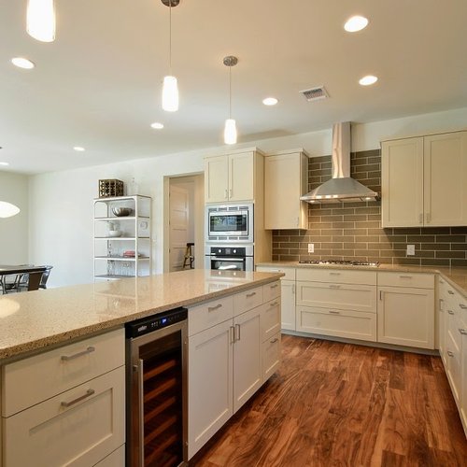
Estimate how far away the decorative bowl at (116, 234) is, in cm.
582.8
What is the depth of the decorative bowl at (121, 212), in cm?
567.8
